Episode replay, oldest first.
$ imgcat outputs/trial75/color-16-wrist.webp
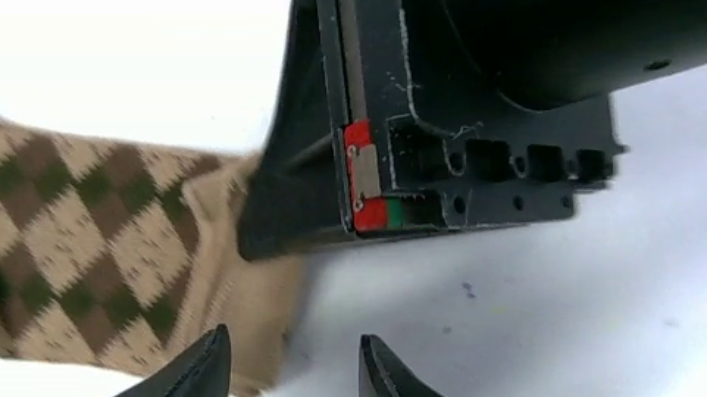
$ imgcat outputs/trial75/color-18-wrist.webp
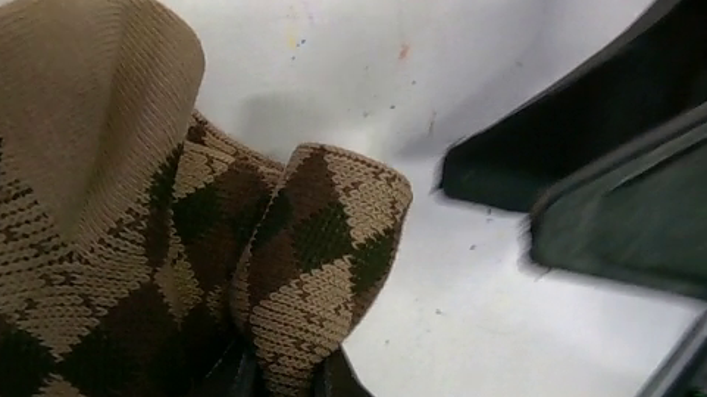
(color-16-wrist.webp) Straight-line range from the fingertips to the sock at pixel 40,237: 4.3 inches.
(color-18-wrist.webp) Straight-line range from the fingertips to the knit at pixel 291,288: 1.4 inches.
